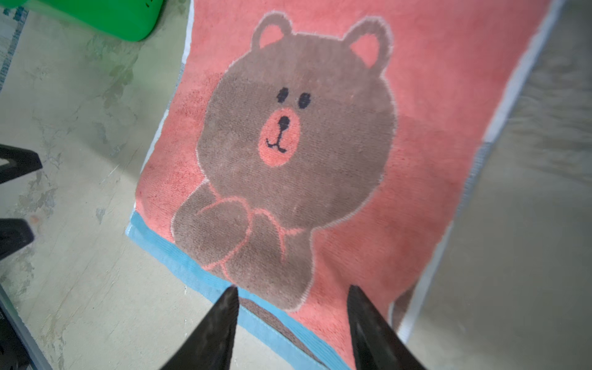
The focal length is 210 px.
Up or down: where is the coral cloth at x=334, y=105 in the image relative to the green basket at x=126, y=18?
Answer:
Down.
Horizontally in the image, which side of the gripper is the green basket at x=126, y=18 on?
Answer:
Left.
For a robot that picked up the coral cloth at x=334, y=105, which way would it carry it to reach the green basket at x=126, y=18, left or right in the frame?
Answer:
Left.
